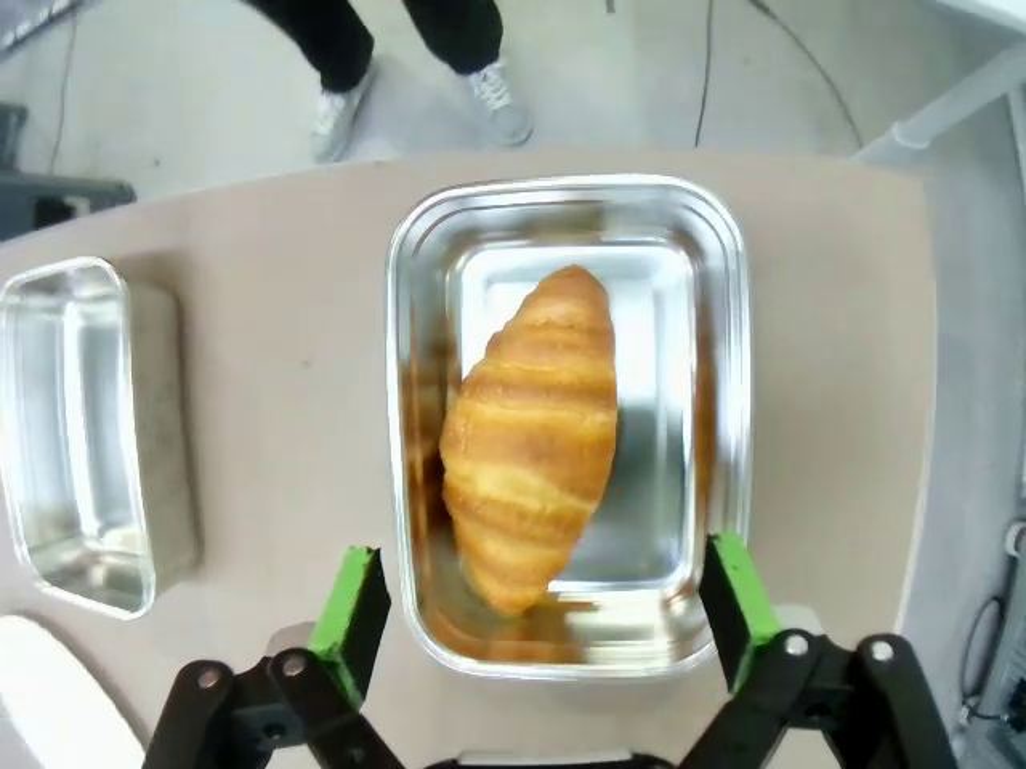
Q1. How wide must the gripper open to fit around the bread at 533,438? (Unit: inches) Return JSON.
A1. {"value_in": 3}

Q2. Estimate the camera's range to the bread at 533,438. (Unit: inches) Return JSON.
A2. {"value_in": 8}

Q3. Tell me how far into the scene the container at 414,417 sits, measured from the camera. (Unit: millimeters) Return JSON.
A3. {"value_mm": 215}

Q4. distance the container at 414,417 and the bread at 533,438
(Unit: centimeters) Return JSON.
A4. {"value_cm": 5}

